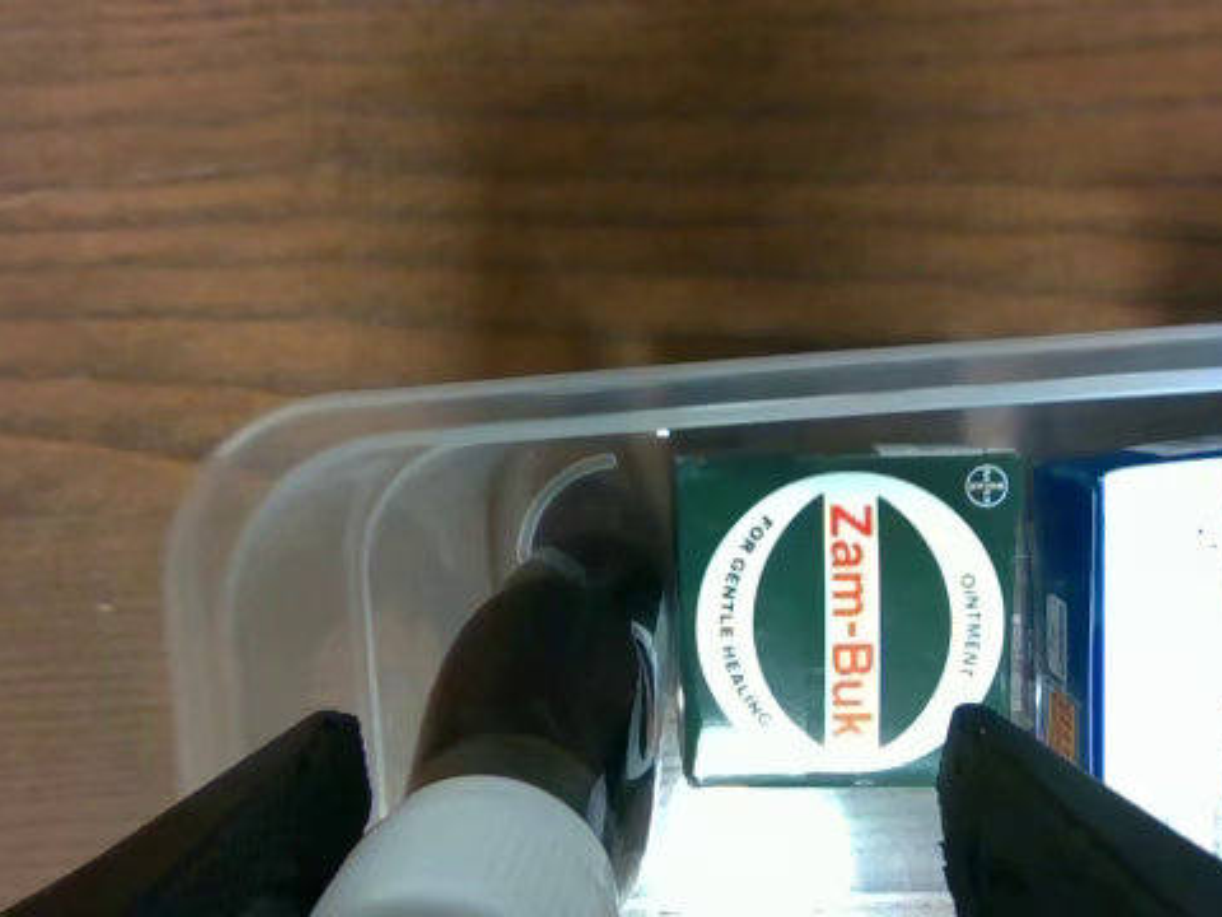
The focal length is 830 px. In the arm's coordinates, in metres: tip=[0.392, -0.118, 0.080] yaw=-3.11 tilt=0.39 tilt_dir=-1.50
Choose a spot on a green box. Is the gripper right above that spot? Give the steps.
Green box: pixel (849, 548)
Where the gripper would land: (635, 587)
Gap right in the image ≈ 0.038 m
Gap up in the image ≈ 0.015 m
Image right, in the arm's axes = (cos(yaw), sin(yaw)) = (cos(-3.11), sin(-3.11)) = (-1.000, -0.032)
Image up, in the arm's axes = (-sin(yaw), cos(yaw)) = (0.032, -1.000)
Move = gap right * image right + gap up * image up = 0.038 * (-1.000, -0.032) + 0.015 * (0.032, -1.000) = (-0.038, -0.016) m
Target = tip + move = (0.392, -0.118) + (-0.038, -0.016) = (0.354, -0.134) m
Length of the move = sqrt((-0.038)^2 + (-0.016)^2) = 0.041 m
Lined up (within 0.02 m)? 0.041 >= 0.02, so no
